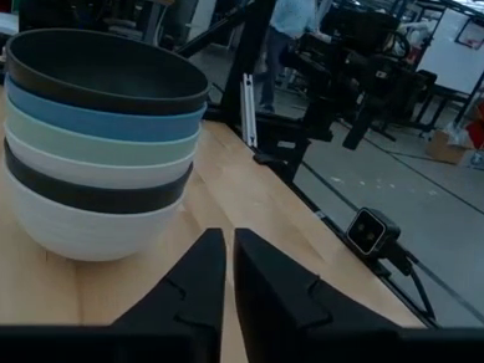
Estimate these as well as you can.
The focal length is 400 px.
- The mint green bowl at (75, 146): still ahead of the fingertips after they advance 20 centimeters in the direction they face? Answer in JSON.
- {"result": false}
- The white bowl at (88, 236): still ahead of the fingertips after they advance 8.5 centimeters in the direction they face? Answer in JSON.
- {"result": true}
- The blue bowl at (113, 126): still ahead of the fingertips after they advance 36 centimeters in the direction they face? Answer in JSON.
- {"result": false}
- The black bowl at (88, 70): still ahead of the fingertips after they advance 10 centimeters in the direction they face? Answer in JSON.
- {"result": true}
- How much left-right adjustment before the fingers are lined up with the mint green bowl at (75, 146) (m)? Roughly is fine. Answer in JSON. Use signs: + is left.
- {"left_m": 0.09}
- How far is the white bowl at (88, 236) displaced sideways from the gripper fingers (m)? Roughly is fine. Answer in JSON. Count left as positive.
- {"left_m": 0.09}
